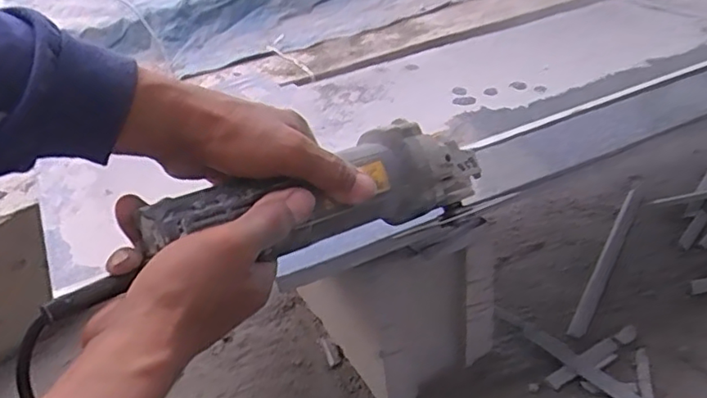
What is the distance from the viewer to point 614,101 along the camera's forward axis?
704 millimetres

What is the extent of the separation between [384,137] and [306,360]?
38.9 cm

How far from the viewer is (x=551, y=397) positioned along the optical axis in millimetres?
668

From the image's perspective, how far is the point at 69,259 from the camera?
21.05 inches

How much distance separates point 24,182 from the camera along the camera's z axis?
2.620 feet

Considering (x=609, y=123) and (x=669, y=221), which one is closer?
(x=609, y=123)

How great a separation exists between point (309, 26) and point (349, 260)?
1.411 metres

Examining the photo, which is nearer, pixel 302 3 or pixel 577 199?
pixel 577 199

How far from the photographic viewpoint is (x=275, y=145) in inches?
14.72

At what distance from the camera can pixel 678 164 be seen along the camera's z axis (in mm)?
1002

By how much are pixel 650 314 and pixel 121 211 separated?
0.644 meters

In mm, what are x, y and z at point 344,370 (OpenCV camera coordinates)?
(-11, 203, 723)

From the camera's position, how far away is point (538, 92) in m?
0.742

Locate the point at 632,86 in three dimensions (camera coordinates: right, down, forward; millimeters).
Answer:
(332, -134, 728)

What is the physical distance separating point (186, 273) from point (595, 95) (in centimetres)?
56.1

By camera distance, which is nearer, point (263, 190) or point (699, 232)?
point (263, 190)

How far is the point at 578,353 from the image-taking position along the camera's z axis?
0.704m

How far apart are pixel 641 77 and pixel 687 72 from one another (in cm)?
6.4

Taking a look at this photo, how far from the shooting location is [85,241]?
1.841ft

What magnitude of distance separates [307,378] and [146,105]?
0.457 metres

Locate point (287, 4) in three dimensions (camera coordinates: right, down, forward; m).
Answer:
(-0.199, -0.588, 1.849)

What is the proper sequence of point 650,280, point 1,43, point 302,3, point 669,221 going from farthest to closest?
point 302,3 > point 669,221 > point 650,280 > point 1,43

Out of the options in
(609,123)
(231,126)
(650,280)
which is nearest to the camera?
(231,126)
